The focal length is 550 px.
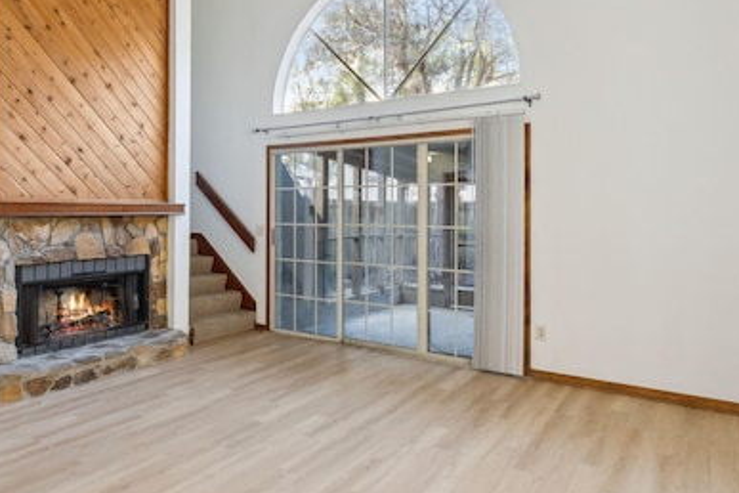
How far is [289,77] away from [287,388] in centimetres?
338

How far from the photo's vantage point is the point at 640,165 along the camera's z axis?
394 cm

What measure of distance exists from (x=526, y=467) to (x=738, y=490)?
3.16ft

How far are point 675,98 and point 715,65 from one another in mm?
293

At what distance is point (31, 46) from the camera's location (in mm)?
3889

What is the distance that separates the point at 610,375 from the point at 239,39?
16.4 ft

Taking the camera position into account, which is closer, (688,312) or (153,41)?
(688,312)

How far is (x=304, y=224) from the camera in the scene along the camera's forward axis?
18.5ft

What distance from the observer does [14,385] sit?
144 inches

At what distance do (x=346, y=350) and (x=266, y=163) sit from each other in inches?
85.8

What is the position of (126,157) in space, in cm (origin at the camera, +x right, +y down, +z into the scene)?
(-209, -77, 460)

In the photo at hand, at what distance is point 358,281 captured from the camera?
5325 mm

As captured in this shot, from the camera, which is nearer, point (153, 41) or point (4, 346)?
point (4, 346)

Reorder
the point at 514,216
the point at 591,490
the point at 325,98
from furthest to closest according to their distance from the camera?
the point at 325,98, the point at 514,216, the point at 591,490

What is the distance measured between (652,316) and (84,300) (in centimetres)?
445

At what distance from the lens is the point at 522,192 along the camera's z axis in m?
4.35

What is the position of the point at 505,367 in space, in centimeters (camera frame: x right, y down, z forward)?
(108, 97, 445)

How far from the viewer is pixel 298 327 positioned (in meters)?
5.75

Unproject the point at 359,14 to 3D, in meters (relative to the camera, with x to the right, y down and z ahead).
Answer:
(-0.10, -2.31, 5.35)

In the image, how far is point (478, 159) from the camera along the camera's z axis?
14.7 ft

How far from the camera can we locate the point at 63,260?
4177 millimetres

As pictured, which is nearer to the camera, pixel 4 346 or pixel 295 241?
pixel 4 346

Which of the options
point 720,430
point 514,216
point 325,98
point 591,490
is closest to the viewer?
point 591,490
